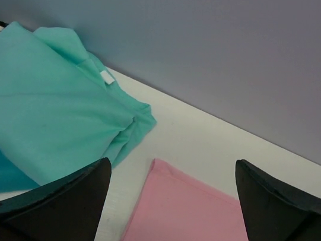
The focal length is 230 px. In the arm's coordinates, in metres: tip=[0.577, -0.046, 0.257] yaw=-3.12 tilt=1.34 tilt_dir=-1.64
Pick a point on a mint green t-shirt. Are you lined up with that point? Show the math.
Mint green t-shirt: at (52, 109)
Where the gripper would land, going straight down: (119, 209)
Gap right in the picture ≈ -0.111 m
Gap up in the picture ≈ 0.109 m
Picture right, in the arm's axes = (cos(yaw), sin(yaw)) = (cos(-3.12), sin(-3.12)) = (-1.000, -0.022)
Picture up, in the arm's axes = (-sin(yaw), cos(yaw)) = (0.022, -1.000)
Move = gap right × picture right + gap up × picture up = -0.111 × (-1.000, -0.022) + 0.109 × (0.022, -1.000) = (0.113, -0.107) m
Goal = tip + move = (0.577, -0.046) + (0.113, -0.107) = (0.690, -0.153) m
Distance to move = √(0.113² + (-0.107)²) = 0.156 m
Lined up (within 0.02 m)? 0.156 ≥ 0.02, so no
